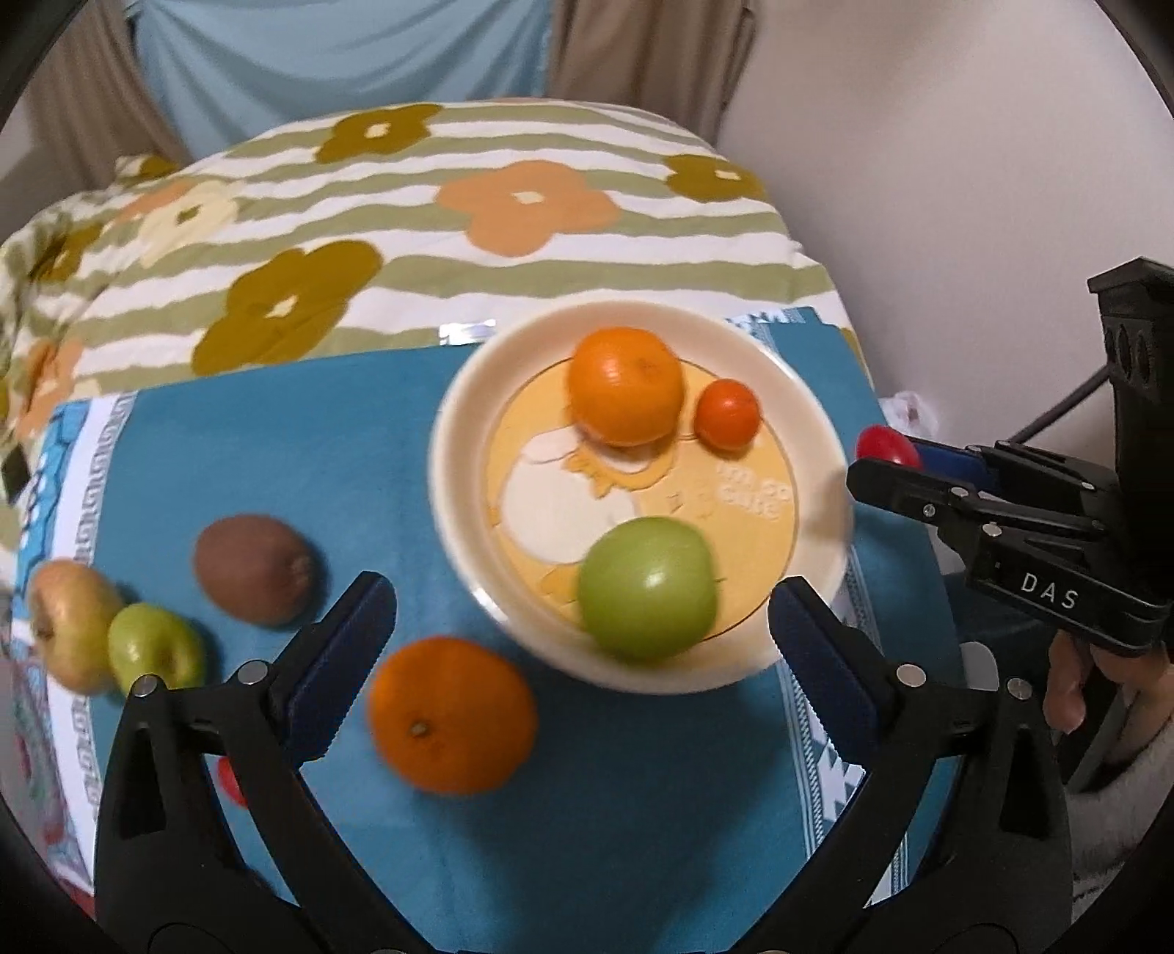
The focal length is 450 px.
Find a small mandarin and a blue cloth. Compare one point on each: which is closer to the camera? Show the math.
Small mandarin: at (727, 413), depth ≈ 21.3 cm
Blue cloth: at (624, 823), depth ≈ 14.3 cm
Depths: 14.3 < 21.3
Answer: blue cloth
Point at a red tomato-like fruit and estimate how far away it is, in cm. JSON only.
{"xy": [888, 448], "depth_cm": 15.5}
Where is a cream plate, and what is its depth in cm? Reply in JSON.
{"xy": [456, 470], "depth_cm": 18.4}
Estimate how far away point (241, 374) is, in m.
0.225
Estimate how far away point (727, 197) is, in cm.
70.9
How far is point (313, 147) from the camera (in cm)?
69.0
